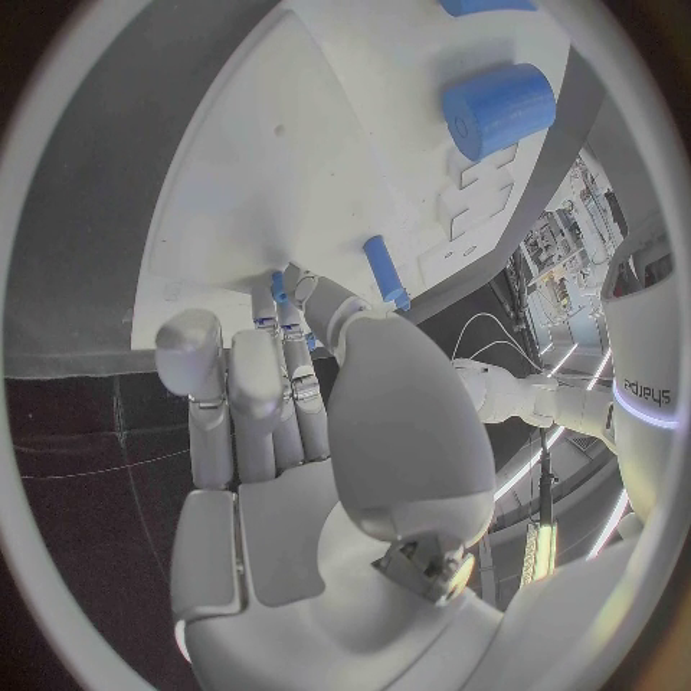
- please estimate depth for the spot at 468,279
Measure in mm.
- ~448 millimeters
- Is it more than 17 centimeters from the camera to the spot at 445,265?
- yes
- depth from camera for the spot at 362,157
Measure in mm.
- ~85 millimeters
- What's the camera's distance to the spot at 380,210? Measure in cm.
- ~12.6 centimeters
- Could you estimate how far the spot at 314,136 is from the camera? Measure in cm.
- ~6.8 centimeters
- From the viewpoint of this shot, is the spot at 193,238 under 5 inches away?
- yes
